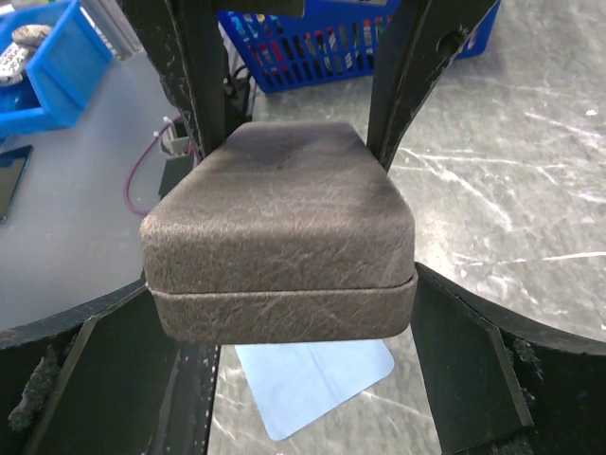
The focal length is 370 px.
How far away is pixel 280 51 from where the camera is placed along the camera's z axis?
51.1 centimetres

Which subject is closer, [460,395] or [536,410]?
[536,410]

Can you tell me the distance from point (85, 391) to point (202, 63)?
113 millimetres

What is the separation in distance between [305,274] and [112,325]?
51mm

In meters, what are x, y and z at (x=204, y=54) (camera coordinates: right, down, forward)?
(-0.040, -0.065, 0.140)

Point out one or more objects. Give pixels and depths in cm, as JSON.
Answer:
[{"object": "case", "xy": [279, 223], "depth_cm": 8.2}]

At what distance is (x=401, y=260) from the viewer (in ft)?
0.28

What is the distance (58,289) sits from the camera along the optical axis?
48.4 cm

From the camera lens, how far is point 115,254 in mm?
490

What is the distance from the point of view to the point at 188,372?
387 millimetres

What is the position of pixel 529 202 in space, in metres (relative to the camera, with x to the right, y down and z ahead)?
(0.235, -0.025, 0.394)

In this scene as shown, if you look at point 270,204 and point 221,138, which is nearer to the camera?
point 270,204

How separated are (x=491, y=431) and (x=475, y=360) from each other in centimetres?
1.5

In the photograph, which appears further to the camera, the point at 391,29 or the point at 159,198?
the point at 159,198

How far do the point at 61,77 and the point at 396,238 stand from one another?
0.75 meters

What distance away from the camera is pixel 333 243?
8.1cm

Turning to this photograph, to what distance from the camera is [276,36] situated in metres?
0.49

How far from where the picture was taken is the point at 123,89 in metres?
0.69
